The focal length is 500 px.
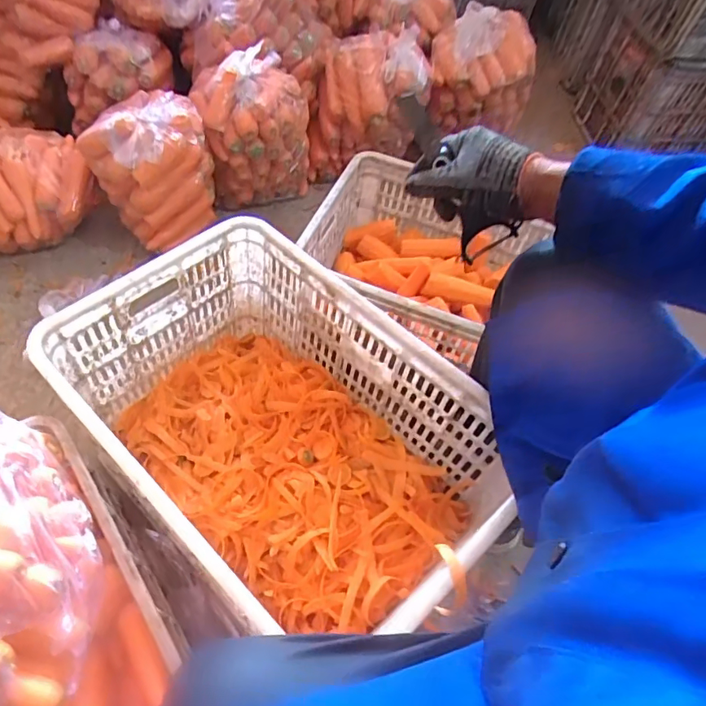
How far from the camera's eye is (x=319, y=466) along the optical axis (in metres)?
0.829

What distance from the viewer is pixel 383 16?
1573mm

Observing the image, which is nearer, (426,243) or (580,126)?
(426,243)

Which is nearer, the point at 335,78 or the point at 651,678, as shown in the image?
the point at 651,678

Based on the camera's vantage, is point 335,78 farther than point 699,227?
Yes

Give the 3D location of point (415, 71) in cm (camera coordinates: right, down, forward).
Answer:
(12.7, -63.1, 129.0)

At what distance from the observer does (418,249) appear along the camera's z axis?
1.084 m

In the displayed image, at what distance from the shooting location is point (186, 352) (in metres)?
0.917

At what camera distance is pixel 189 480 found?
0.800 meters

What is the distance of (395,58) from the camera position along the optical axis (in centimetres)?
128.5

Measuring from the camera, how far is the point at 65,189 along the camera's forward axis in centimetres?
114.6

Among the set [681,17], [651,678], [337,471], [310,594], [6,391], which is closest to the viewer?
[651,678]

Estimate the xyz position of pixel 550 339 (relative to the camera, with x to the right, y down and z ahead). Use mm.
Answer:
(198, -7, 559)

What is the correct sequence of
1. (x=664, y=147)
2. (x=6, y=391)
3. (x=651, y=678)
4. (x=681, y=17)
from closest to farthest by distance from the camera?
(x=651, y=678), (x=6, y=391), (x=681, y=17), (x=664, y=147)

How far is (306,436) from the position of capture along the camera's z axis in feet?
2.757

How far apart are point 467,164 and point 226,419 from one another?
534 mm

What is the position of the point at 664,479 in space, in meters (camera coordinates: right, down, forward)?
(0.167, 0.072, 0.294)

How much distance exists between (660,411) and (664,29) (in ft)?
4.467

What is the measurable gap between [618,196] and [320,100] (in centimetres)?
110.7

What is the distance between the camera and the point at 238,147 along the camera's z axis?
3.897ft

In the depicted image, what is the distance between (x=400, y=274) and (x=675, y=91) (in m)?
0.929

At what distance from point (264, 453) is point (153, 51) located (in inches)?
45.00

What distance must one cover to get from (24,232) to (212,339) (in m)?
0.587
